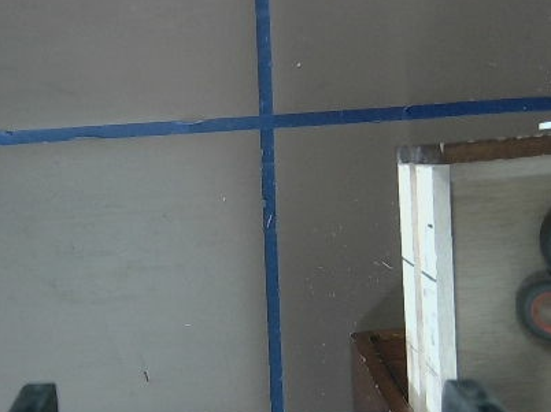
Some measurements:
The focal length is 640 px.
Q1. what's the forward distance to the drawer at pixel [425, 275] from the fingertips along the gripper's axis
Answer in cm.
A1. 16.3 centimetres

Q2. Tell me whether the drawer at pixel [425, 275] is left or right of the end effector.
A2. Right

